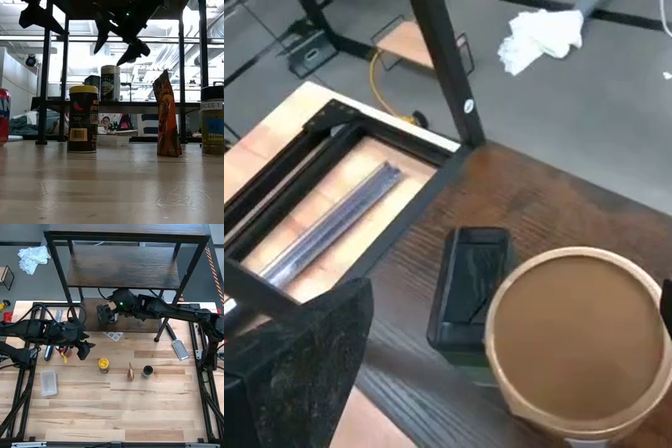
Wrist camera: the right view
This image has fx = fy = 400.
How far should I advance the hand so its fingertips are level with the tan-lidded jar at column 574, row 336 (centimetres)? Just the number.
1
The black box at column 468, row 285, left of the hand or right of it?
left
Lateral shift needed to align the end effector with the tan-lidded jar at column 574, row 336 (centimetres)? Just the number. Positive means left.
-2
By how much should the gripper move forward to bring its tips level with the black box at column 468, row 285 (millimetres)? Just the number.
61
